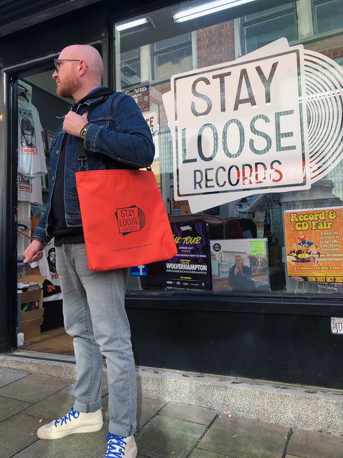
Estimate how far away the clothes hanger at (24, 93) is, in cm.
441.8
